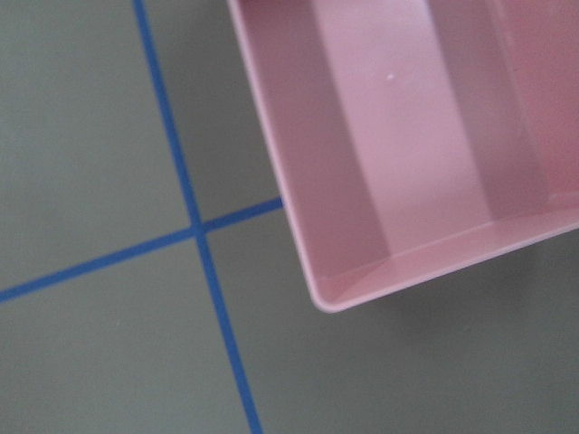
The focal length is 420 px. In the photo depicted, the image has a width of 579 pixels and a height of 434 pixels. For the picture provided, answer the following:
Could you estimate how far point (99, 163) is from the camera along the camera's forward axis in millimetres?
386

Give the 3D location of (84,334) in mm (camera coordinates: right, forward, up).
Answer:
(-185, 378, -104)

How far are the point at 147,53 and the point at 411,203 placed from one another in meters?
0.279

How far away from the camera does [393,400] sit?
0.372 m

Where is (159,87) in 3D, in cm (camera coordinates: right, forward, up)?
(-12.0, 38.9, 12.2)

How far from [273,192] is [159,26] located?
18.9 cm

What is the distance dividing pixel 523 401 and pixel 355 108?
0.301 metres

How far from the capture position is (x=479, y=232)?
1.206 ft

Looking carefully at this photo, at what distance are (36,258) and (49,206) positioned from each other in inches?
1.90

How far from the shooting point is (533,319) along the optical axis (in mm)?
373

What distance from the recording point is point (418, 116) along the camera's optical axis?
14.95 inches

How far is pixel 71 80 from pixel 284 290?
0.912 ft

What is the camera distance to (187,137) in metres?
0.386

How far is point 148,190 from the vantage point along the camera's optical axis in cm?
38.4

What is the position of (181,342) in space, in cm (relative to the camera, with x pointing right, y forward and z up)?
(-9.7, 37.7, -11.0)

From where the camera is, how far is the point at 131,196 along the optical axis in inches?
15.12

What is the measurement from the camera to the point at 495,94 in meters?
0.379

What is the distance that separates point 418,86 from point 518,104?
0.300 ft
